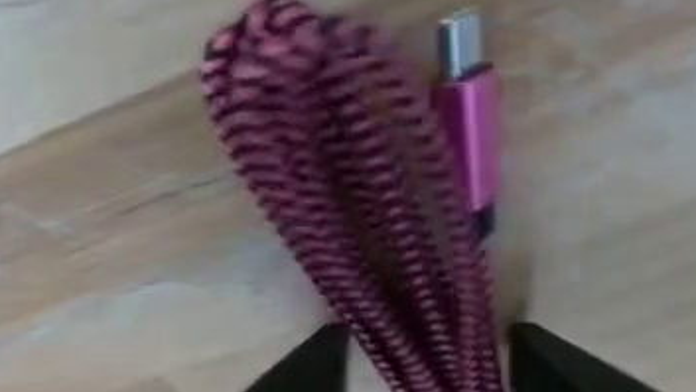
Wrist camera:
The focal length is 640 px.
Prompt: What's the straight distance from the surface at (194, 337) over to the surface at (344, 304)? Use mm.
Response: 35 mm.

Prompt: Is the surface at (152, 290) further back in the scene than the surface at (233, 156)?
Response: Yes.

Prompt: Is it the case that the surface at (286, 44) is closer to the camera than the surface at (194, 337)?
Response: Yes.

